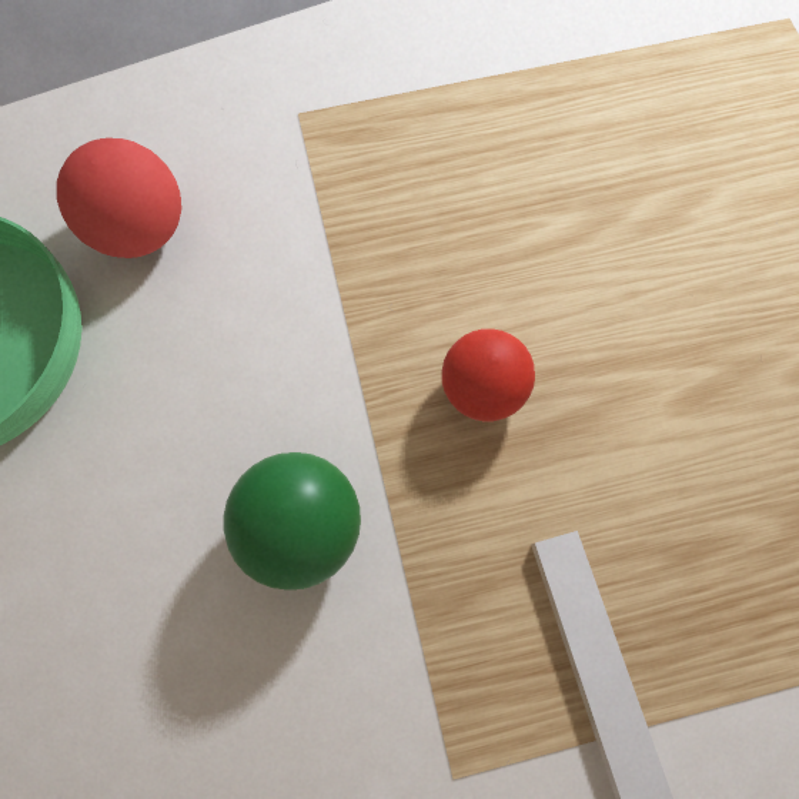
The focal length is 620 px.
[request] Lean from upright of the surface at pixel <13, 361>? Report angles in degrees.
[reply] Approx. 90 degrees
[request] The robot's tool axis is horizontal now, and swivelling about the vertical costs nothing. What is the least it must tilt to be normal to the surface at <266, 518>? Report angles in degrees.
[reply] Approx. 78 degrees
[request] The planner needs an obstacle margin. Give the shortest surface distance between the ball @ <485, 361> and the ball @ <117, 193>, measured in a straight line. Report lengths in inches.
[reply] Approx. 6.0in
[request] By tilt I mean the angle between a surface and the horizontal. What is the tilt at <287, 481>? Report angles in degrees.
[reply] Approx. 25 degrees
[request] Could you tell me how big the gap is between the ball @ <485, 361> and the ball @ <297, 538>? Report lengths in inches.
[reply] Approx. 2.3in
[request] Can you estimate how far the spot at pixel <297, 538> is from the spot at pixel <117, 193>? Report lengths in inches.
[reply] Approx. 7.0in
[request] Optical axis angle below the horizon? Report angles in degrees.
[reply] Approx. 72 degrees
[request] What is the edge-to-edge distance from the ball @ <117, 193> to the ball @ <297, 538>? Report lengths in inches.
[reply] Approx. 5.0in
